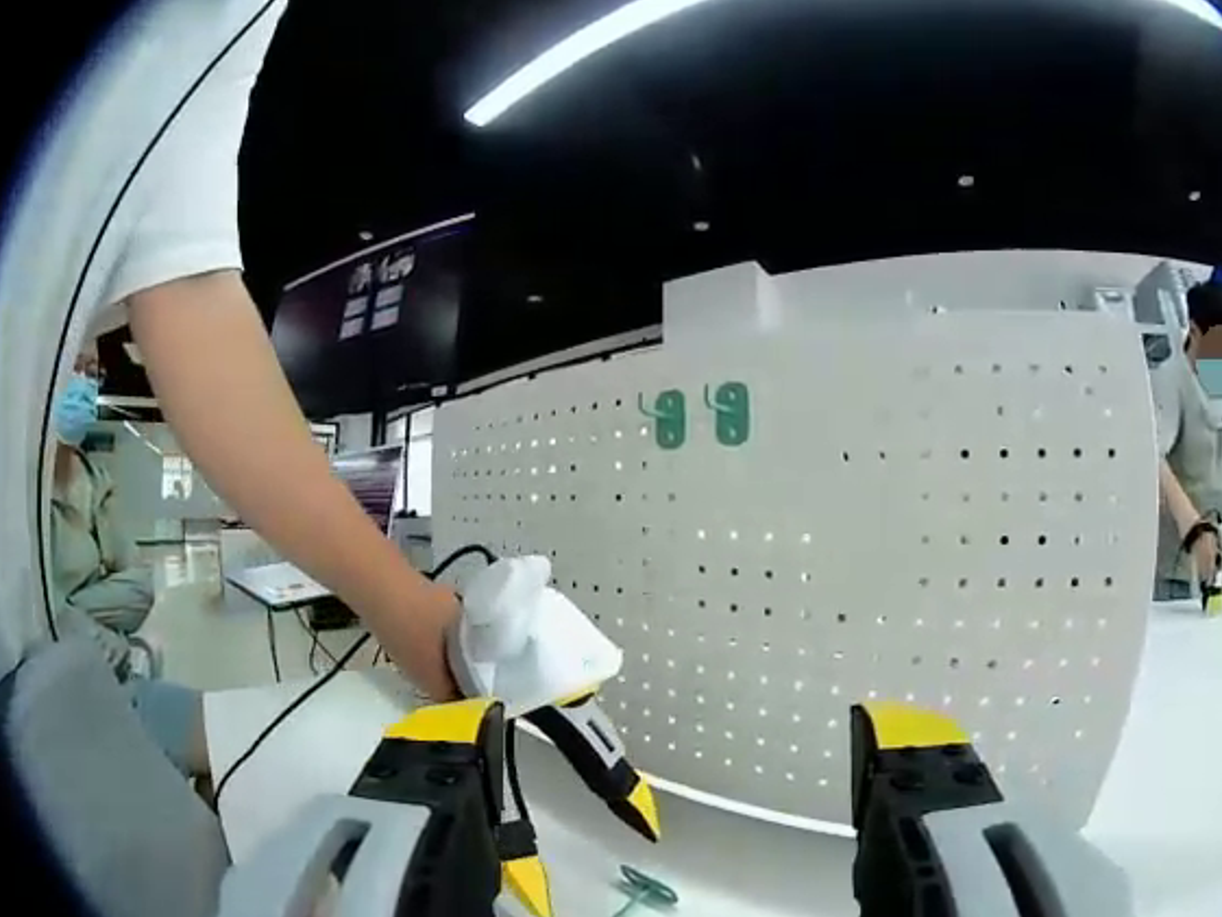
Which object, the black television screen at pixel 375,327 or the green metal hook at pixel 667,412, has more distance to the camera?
The black television screen is more distant.
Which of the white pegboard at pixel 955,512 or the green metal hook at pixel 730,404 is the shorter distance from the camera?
The white pegboard.
